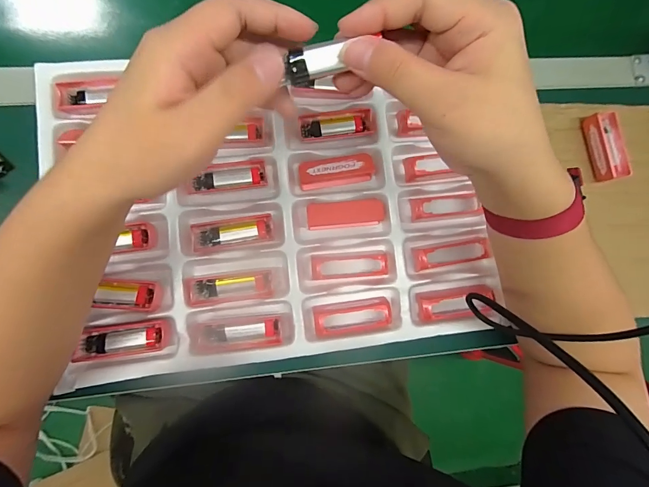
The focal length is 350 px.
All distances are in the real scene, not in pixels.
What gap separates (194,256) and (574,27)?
5.649 ft

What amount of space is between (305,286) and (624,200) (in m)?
0.42

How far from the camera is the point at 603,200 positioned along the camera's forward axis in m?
0.44

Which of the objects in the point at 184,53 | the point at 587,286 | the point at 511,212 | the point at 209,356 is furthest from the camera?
the point at 209,356

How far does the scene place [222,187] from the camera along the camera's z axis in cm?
36.0

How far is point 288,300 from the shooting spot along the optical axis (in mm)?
353

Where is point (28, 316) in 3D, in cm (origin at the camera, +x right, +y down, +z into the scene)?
(-18.4, 4.4, 22.8)

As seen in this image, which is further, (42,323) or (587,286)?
(587,286)

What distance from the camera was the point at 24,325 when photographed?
23.3 cm

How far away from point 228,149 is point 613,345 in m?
0.41

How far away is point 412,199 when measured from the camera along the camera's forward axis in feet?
1.25

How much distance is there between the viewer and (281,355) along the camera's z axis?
35.4 centimetres

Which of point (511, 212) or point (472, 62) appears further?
point (511, 212)

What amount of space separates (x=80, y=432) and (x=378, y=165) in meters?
1.22

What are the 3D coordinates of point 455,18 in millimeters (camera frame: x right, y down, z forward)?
(67, -115, 169)

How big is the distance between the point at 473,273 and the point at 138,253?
0.35 metres

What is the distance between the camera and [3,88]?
18.65 inches

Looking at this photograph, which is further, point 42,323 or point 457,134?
point 42,323

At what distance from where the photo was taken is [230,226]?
356mm

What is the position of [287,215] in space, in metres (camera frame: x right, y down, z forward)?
(-0.038, -0.030, 0.358)

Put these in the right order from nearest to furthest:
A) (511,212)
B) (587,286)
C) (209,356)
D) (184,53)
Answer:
(184,53), (511,212), (587,286), (209,356)

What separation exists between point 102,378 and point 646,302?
62.3 centimetres

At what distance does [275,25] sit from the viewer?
7.26 inches
